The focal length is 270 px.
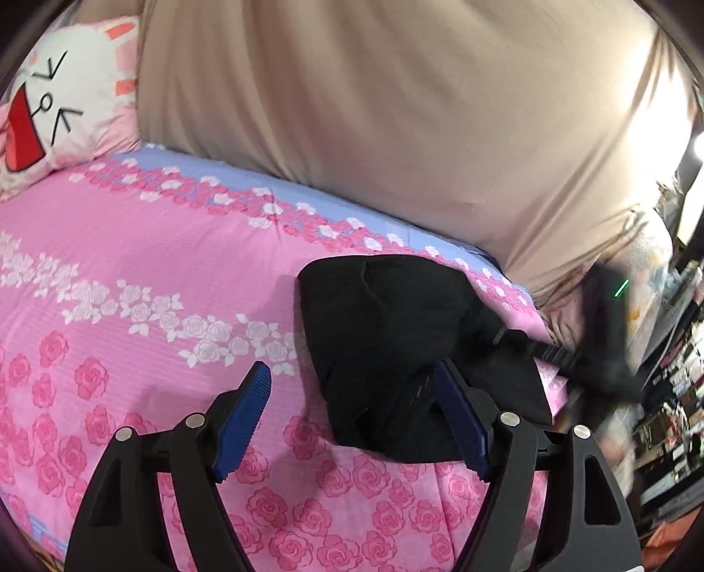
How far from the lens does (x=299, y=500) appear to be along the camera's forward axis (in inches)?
7.13

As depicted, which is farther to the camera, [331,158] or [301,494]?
[331,158]

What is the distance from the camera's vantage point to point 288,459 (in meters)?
0.206

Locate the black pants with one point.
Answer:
[396,347]

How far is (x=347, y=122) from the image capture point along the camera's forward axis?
441 millimetres

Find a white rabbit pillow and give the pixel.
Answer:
[57,101]

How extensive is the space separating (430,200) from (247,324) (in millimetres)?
501

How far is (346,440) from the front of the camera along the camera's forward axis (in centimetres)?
22.9

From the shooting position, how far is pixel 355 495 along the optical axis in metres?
0.204

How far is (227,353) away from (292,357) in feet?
0.234

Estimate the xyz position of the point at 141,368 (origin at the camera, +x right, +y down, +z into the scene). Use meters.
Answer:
(-0.198, 0.067, 0.193)

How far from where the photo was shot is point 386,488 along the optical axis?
8.63 inches

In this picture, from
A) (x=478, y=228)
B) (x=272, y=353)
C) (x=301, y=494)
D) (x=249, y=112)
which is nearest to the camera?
(x=301, y=494)

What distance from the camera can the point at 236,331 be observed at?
277 mm

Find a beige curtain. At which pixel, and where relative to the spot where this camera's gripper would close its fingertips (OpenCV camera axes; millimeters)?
[396, 110], offset (80, -375, 281)

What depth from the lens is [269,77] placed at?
0.361m

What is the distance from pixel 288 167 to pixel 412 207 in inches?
12.01

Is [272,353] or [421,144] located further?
[421,144]

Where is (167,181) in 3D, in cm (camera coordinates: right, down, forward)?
(-35.7, -22.1, 40.5)

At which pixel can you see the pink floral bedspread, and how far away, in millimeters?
(131, 273), 251 millimeters

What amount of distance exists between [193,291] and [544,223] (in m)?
0.831
